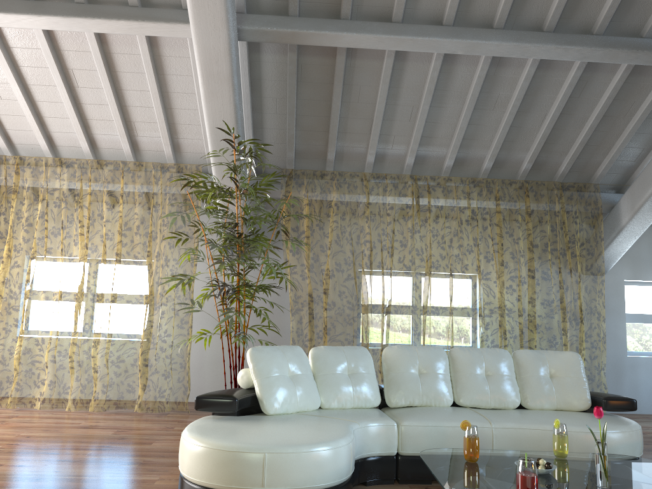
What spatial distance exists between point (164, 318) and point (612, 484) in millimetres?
11151

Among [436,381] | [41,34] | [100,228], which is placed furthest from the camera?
[100,228]

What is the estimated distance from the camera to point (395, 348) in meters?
4.03

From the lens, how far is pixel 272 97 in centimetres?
541

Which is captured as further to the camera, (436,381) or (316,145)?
(316,145)

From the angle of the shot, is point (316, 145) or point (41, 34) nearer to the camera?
point (41, 34)

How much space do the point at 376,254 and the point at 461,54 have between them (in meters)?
7.22

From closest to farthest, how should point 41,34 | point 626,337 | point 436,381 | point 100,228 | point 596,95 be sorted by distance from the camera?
point 436,381, point 41,34, point 596,95, point 626,337, point 100,228

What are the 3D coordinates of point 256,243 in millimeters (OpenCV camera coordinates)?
(-562, -8, 4551)

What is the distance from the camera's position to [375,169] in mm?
6240

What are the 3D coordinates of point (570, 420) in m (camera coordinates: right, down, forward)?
(1.54, 1.10, 3.54)

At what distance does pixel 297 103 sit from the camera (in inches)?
215

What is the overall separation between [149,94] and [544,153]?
408 cm

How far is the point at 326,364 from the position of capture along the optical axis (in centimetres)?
381

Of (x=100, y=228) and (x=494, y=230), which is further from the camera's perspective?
(x=100, y=228)

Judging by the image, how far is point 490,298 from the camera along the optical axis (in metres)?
11.3

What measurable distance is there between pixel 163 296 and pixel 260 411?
30.9 ft

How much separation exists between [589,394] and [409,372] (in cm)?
126

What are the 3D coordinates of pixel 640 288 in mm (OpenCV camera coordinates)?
(3972, 559, 7138)

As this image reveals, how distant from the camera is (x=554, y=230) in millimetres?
11603

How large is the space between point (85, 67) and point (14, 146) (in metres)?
1.51

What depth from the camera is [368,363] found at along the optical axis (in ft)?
13.0

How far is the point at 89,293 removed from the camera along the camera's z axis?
43.9 feet
